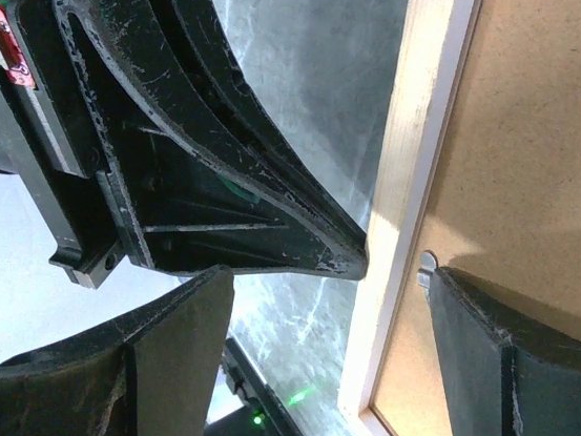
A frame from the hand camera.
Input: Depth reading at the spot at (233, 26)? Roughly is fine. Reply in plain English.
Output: It's 26 cm away.
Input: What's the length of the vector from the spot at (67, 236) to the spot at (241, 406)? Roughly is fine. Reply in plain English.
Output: Close to 37 cm.
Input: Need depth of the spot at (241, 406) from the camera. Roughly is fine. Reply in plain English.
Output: Depth: 47 cm.
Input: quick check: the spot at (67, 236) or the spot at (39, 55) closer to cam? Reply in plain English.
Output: The spot at (39, 55) is closer to the camera.
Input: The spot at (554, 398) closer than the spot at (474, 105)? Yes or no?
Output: yes
